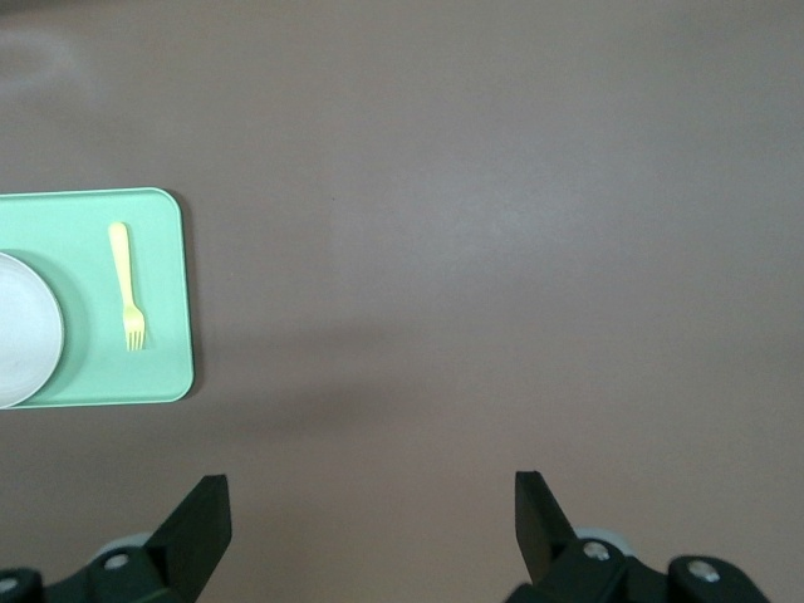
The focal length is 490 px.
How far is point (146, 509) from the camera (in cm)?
63.0
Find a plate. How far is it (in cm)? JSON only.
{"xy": [32, 329], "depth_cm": 60.3}
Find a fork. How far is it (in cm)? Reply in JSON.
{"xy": [118, 233], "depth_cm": 59.3}
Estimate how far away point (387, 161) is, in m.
0.584
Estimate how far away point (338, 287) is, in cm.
59.9
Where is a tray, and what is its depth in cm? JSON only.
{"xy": [57, 231], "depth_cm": 59.6}
